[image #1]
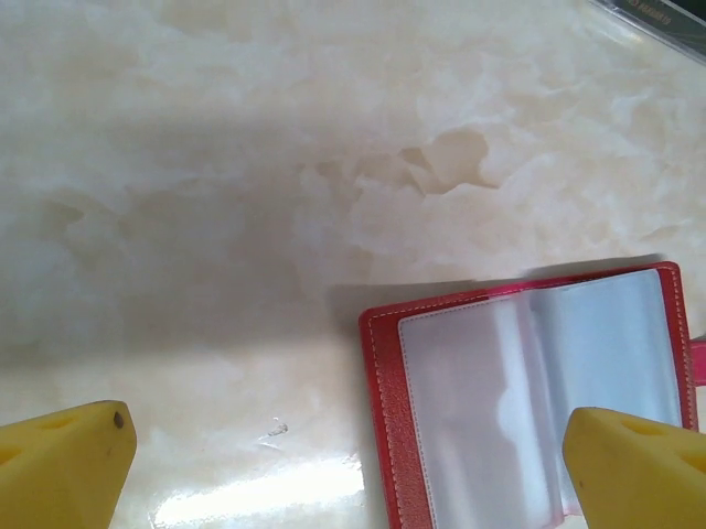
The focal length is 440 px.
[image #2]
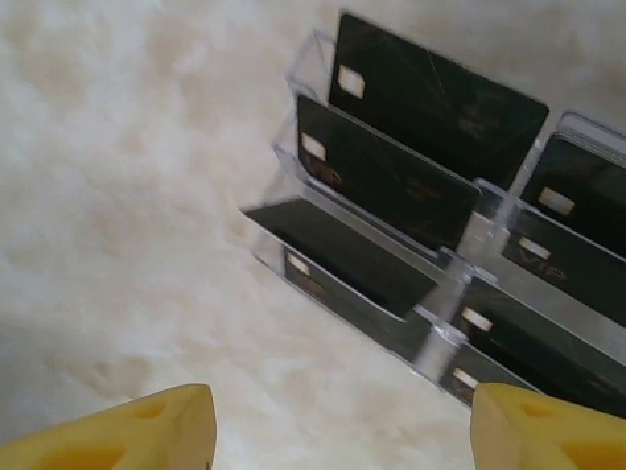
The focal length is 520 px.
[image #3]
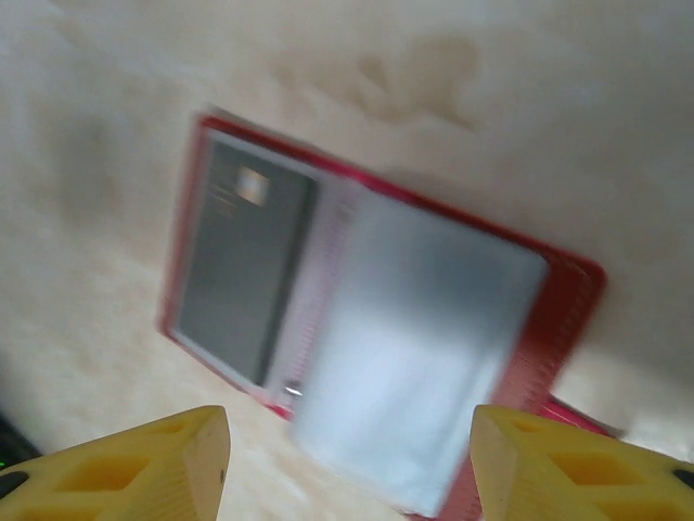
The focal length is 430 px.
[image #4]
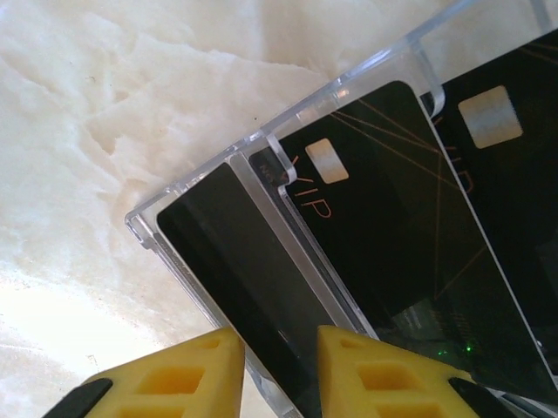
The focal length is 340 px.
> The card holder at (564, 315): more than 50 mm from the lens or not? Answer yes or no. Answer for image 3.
yes
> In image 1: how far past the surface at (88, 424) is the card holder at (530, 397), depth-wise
about 108 mm
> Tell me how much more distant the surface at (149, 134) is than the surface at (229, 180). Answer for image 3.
about 37 mm
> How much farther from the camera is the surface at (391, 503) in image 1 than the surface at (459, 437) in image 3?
34 mm
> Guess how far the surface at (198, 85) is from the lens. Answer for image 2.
about 336 mm
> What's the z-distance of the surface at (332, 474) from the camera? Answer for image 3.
about 169 mm
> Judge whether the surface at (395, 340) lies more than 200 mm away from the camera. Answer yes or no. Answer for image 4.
no
